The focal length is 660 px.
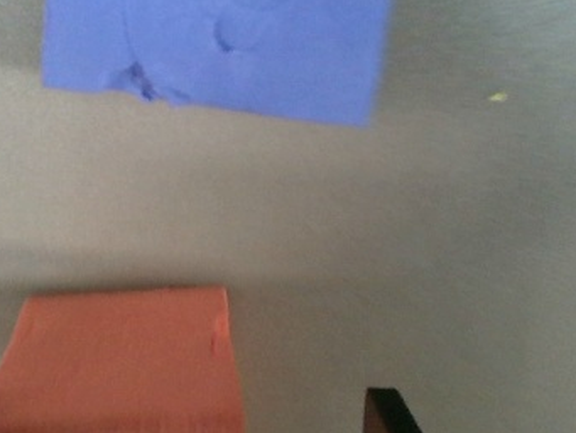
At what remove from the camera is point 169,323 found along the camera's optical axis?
178 millimetres

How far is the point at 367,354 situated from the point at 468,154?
0.227 feet

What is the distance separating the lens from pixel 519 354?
0.22 m

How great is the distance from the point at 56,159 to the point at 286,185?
0.07 metres

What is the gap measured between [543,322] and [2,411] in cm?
16.2

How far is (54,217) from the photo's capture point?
0.18 metres

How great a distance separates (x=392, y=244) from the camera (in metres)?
0.20

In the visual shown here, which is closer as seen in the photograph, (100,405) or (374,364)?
(100,405)

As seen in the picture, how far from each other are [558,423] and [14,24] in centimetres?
21.2

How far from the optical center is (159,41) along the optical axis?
0.376ft

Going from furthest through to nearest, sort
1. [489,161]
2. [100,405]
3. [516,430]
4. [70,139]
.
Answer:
[516,430]
[489,161]
[70,139]
[100,405]

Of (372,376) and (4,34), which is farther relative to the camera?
(372,376)

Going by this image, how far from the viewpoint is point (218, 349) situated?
16.8cm

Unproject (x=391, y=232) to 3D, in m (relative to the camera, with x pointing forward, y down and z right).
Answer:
(0.200, 0.004, 0.030)

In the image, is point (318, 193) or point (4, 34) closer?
point (4, 34)

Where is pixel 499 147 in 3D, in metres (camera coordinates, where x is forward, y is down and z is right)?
(0.195, -0.020, 0.060)

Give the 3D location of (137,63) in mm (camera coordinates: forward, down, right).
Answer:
(116, -28, -27)

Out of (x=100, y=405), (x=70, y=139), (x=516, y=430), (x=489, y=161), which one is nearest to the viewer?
(x=100, y=405)

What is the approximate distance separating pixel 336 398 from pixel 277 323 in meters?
0.03

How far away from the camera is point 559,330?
22.0cm

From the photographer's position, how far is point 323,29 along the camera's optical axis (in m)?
0.12

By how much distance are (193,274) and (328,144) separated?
55 millimetres

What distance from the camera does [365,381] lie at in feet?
0.71
